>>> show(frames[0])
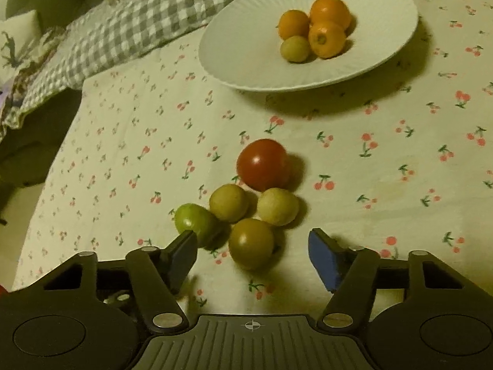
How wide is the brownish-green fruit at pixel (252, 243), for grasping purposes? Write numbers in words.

Three centimetres.

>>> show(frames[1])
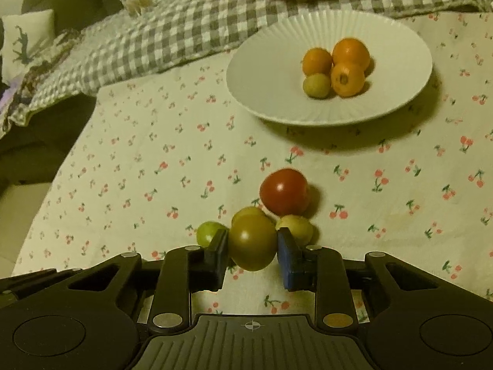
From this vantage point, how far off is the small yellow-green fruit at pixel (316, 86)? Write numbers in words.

Twenty-eight centimetres.

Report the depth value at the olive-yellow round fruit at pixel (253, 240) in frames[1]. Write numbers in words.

Thirteen centimetres.

